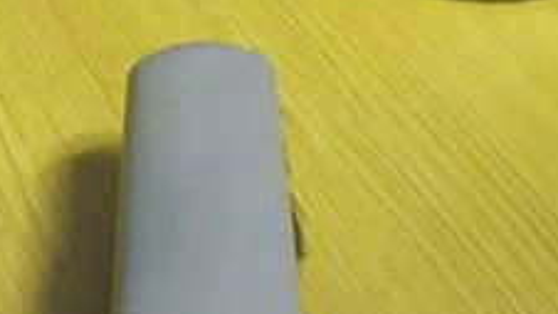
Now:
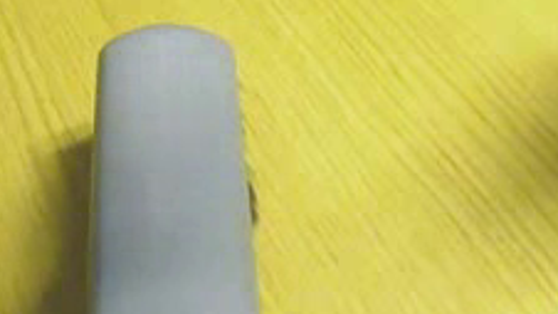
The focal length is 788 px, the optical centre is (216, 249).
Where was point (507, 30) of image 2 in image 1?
[463, 64]
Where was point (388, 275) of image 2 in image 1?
[356, 298]
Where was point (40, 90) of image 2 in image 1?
out of view
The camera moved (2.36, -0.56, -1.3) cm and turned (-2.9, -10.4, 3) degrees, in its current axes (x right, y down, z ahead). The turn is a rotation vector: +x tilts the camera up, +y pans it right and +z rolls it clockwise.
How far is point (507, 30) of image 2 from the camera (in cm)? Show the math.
Same point in image 1: (463, 64)
Lens distortion: too large to triangulate
Estimated depth: about 22.9 cm
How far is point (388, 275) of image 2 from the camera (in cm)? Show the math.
Same point in image 1: (356, 298)
Lens distortion: too large to triangulate
Estimated depth: about 18.4 cm
